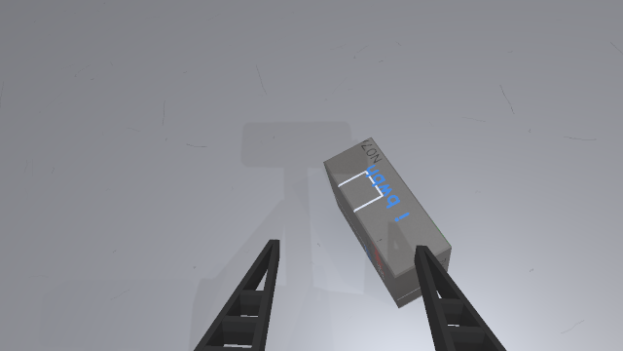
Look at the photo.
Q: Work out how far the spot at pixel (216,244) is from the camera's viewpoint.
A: Its depth is about 278 millimetres.
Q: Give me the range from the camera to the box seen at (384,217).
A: That's 205 millimetres.
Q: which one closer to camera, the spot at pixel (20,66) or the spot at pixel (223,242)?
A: Pretty sure it's the spot at pixel (223,242).
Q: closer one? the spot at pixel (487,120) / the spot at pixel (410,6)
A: The spot at pixel (487,120) is the nearer one.
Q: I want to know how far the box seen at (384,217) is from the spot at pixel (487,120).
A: 125 millimetres
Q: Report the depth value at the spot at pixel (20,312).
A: Roughly 281 millimetres.
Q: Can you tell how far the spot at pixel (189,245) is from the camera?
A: Roughly 282 millimetres.
